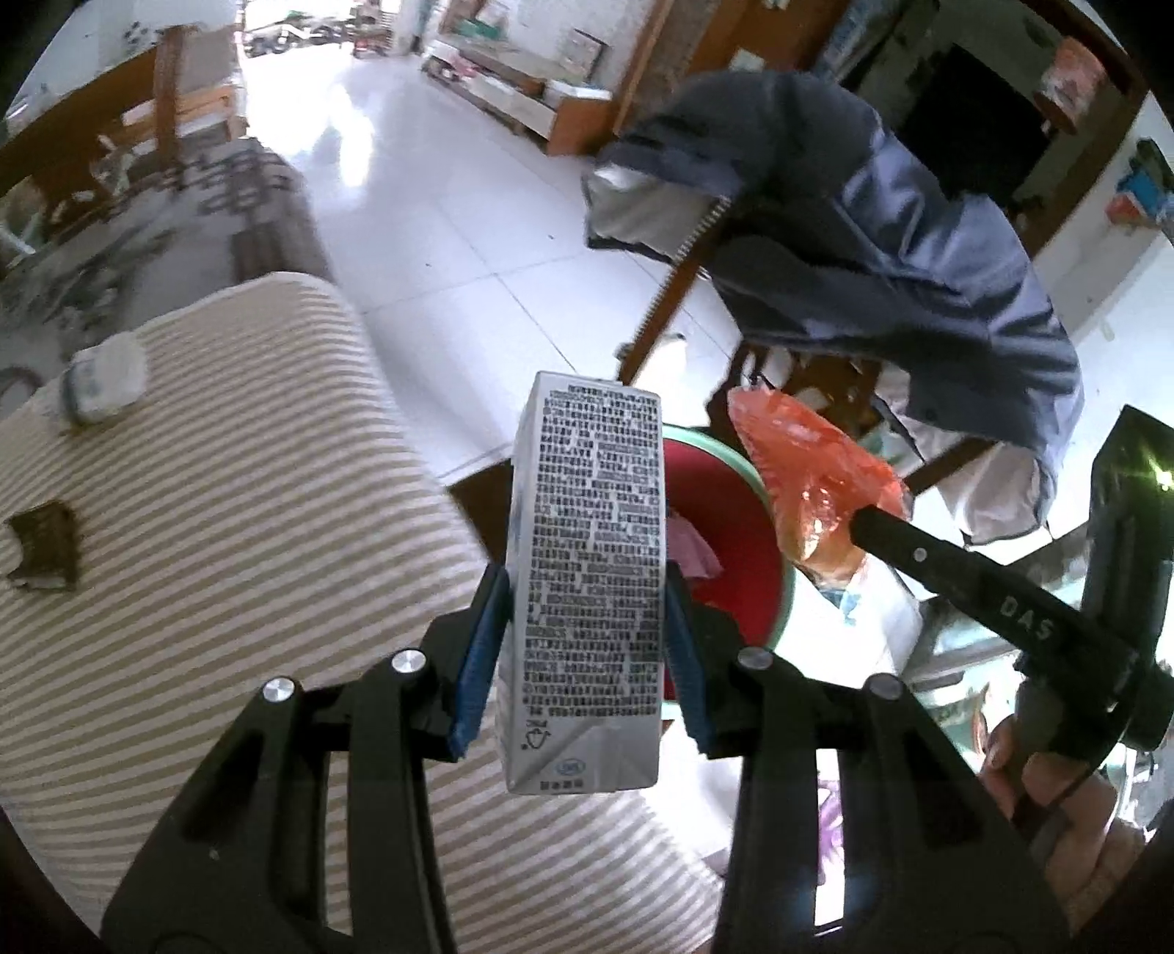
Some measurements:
(1) What gripper opening do I need for the tall white milk carton?
Solution: About 0.037 meters.
(2) Between the striped cushion at (x=263, y=521) and the tall white milk carton at (x=580, y=677), what's the distance?
Solution: About 0.189 meters.
